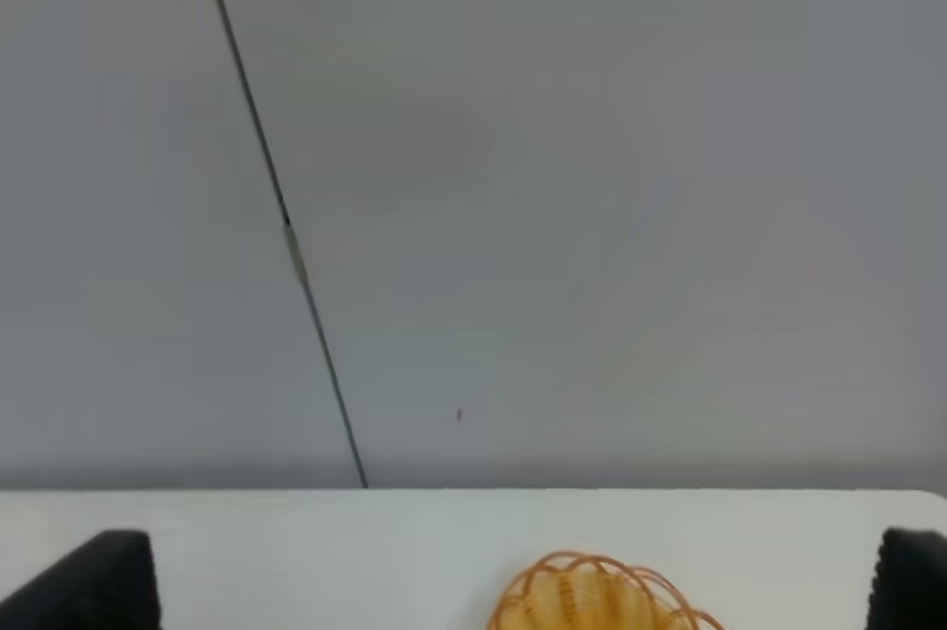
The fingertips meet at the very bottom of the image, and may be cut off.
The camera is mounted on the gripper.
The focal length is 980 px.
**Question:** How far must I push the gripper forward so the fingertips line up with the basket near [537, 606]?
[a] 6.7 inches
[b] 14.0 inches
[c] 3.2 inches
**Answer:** b

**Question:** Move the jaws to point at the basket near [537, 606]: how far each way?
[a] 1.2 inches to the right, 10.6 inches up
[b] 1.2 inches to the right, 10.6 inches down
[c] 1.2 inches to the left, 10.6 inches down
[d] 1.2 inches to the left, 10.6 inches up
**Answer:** b

